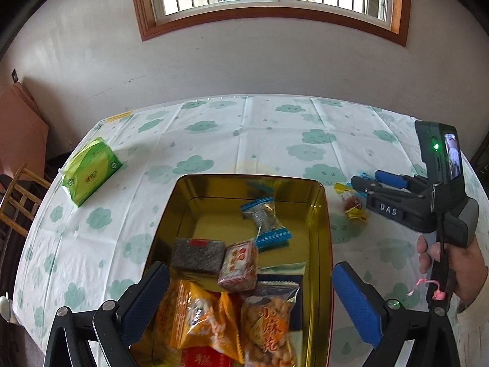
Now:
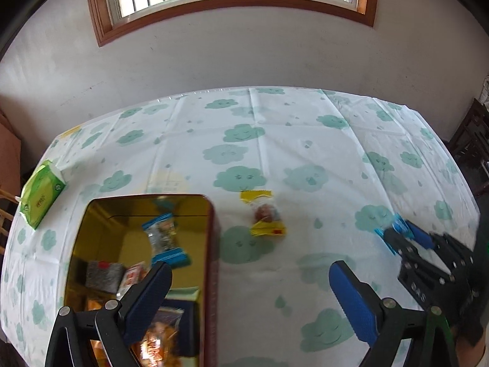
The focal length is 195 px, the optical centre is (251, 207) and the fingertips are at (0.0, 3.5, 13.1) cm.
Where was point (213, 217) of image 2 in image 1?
[326, 200]
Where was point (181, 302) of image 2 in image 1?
[291, 276]
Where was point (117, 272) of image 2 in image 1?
[219, 249]
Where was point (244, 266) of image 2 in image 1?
[339, 246]
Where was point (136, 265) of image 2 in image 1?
[244, 242]
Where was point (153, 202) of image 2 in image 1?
[251, 186]
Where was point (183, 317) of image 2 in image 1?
[298, 289]
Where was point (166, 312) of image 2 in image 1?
[280, 286]
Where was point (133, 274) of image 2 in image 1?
[244, 250]
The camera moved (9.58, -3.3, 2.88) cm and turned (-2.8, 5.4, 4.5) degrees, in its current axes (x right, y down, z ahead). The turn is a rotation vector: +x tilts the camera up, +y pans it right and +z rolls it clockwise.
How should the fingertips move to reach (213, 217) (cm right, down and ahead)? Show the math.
Match in image 1: (326, 200)
Lens distortion: small
With the camera's turn undone = (326, 200) rotated by (2.8, -5.4, -4.5) degrees = (305, 186)
Shift in x = 305 − 213 = 92 px
Pixels from centre = 305 − 251 = 54 px
Depth = (focal length × move right − pixels from centre × move ahead) / shift = (195 × 9.58 − 54 × 2.88) / 92 = (1868.1 − 155.52) / 92 = 1712.58 / 92 = 18.6 cm
Right of the camera = (x − centre x) × depth / focal length = (213 − 251) × 18.6 / 195 = -3.6 cm
Down from the camera = (y − centre y) × depth / focal length = (217 − 207) × 18.6 / 195 = 1.0 cm
Offset = (right, down, depth) − fingertips = (-3.6, 1.0, 18.6) − (0.0, 3.5, 13.1) = (-3.6, -2.5, 5.5) cm
Between the fingers? no
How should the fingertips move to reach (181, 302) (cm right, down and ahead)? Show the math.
Match in image 1: (291, 276)
Lens distortion: too large to triangulate
Depth ≈ 16.1 cm
Right of the camera ≈ -6.6 cm
Down from the camera ≈ 9.0 cm
Offset = (right, down, depth) − fingertips = (-6.6, 9.0, 16.1) − (0.0, 3.5, 13.1) = (-6.6, 5.5, 3.0) cm
Between the fingers? no
